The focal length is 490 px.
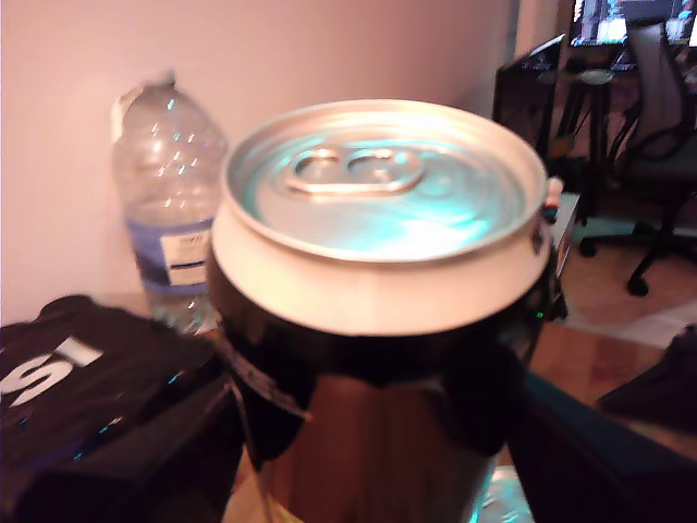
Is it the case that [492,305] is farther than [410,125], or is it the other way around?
[410,125]

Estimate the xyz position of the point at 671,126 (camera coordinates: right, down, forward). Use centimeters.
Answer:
(116.2, -51.8, 182.1)

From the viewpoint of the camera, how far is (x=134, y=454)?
0.280 feet

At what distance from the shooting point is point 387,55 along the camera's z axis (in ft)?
3.973

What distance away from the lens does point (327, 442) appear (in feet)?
0.272

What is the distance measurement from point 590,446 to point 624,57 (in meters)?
2.925

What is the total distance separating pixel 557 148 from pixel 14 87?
258.5 cm

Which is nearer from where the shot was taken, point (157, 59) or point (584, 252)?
point (157, 59)

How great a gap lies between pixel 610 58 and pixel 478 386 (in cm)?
295.9

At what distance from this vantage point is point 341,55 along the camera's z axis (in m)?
1.039

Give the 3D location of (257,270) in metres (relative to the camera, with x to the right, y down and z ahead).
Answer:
(-0.015, 0.000, 0.073)

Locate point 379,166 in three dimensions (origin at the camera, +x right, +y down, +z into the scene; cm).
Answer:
(0.4, -1.8, 8.6)

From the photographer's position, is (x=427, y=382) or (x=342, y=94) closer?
(x=427, y=382)

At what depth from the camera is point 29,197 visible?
1.807 ft

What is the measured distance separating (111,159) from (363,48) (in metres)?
0.688

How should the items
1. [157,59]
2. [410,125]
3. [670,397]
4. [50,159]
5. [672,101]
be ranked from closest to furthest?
[410,125] < [670,397] < [50,159] < [157,59] < [672,101]

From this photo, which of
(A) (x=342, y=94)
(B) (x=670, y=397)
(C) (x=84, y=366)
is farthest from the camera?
(A) (x=342, y=94)

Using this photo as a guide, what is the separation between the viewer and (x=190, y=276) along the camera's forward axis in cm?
64.6

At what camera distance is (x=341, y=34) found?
1.023m

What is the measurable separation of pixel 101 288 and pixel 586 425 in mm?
679

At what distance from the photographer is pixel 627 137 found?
218.2 centimetres

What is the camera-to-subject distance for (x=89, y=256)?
631mm

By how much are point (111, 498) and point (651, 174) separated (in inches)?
88.28
